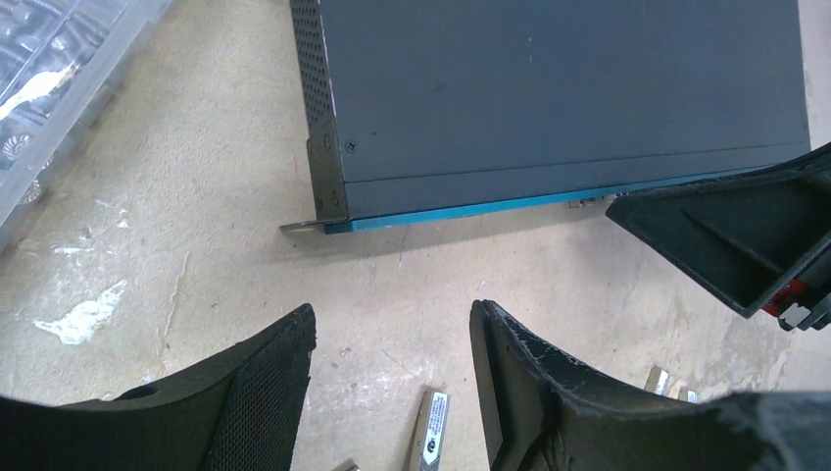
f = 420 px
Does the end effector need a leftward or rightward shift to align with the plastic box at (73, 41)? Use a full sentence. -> For alignment with the plastic box at (73, 41), the direction of travel is left.
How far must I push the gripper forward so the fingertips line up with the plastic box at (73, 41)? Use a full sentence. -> Projected onto the approach axis, the distance from the fingertips to the plastic box at (73, 41) comes to 8.1 cm.
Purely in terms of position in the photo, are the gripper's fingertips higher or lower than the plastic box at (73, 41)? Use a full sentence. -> The gripper's fingertips are lower in the photo.
